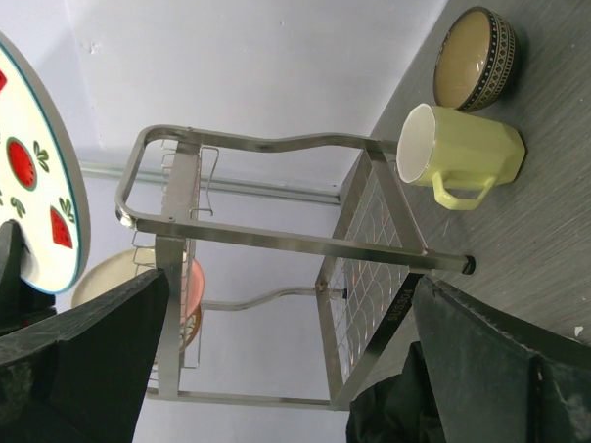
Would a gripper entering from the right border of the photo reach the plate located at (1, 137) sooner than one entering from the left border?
no
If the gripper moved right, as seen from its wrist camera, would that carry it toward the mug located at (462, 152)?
yes
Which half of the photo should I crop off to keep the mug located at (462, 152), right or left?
left
